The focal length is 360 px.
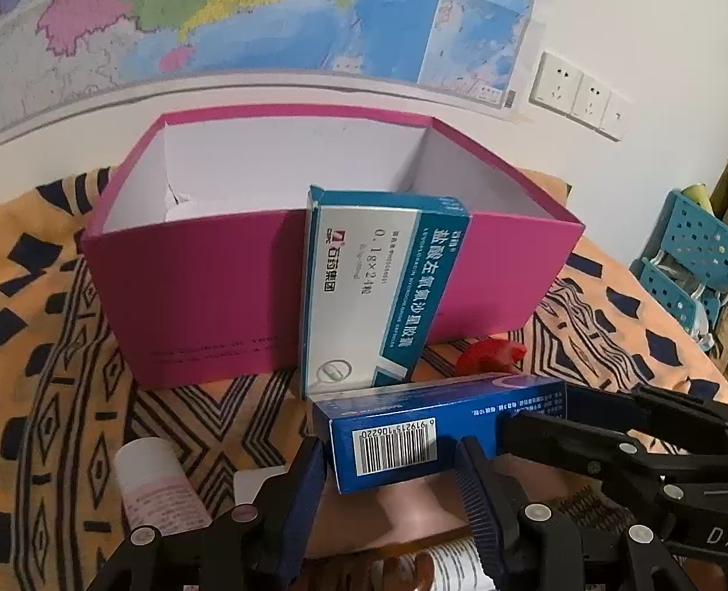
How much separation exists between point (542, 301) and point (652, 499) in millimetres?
271

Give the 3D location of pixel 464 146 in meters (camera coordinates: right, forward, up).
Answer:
(0.097, 0.328, 0.153)

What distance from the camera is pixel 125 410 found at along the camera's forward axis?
16.5 cm

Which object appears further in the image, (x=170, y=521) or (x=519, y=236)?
(x=519, y=236)

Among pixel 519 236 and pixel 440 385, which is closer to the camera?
pixel 440 385

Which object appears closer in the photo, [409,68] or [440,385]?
[440,385]

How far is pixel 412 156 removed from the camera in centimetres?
39.9

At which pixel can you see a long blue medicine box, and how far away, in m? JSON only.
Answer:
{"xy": [438, 404], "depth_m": 0.120}

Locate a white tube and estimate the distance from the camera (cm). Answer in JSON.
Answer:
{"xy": [154, 480], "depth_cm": 11.5}

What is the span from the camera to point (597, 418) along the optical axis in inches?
5.37

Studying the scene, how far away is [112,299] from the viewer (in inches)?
5.25

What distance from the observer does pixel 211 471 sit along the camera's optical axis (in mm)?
150

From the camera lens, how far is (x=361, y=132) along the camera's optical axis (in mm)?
361

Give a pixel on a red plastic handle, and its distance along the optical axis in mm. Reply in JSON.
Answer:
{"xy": [493, 352], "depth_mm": 196}

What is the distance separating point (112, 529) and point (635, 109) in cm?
85.4

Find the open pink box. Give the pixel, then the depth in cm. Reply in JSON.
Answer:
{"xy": [206, 294], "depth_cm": 15.2}

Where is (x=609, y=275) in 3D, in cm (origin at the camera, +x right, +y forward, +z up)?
(33.0, 40.5, 4.0)

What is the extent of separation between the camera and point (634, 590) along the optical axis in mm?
35

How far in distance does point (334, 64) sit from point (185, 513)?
0.41 metres

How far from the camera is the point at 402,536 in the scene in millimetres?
123

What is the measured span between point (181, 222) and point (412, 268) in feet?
0.32
